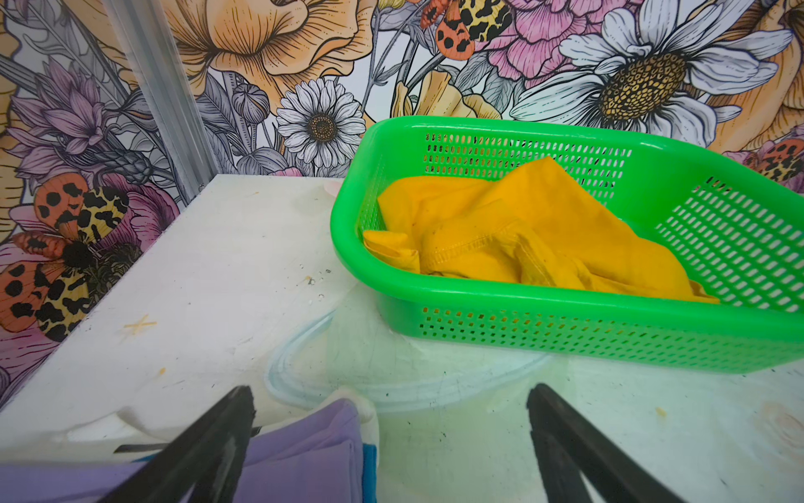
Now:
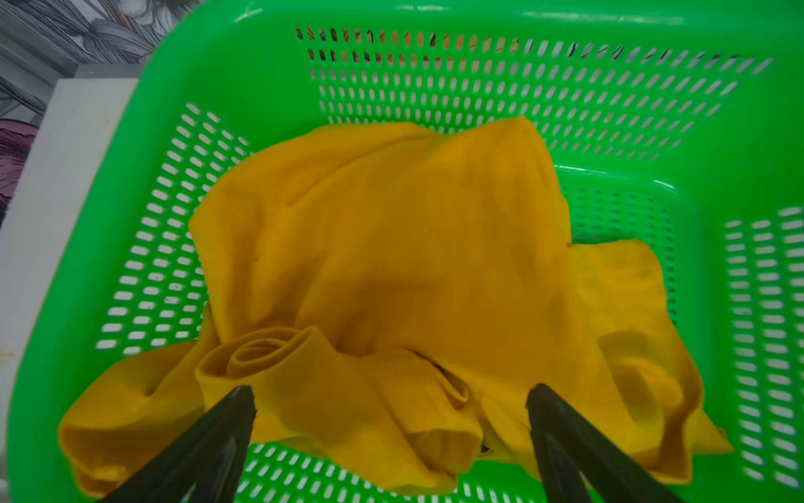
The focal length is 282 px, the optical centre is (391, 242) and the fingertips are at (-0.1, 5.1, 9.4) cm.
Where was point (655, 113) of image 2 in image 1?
[597, 177]
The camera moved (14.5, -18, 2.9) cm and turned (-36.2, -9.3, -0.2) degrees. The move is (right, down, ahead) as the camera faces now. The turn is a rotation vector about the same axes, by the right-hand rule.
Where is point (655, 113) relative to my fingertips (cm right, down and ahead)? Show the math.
In image 1: (597, 177)
Lens distortion: small
Without the rotation = (597, 177) rotated by (36.2, 9.3, 0.2) degrees = (834, -135)
Disparity in y = -135 - 113 = -248 px
Pixels from centre = -135 - 242 = -377 px
Depth = (focal length * move down - pixels from centre * move ahead) / disparity = (282 * (-18) - (-377) * 2.9) / (-248) = (-5076 - (-1093.3)) / (-248) = -3982.7 / (-248) = 16.1 cm
Right of the camera: about 15.1 cm
Down from the camera: about -6.8 cm
Offset = (right, down, depth) - fingertips = (15.1, -6.8, 16.1) - (-0.1, 5.1, 9.4) = (15.2, -11.9, 6.7) cm
Would the fingertips close on that exact spot? no
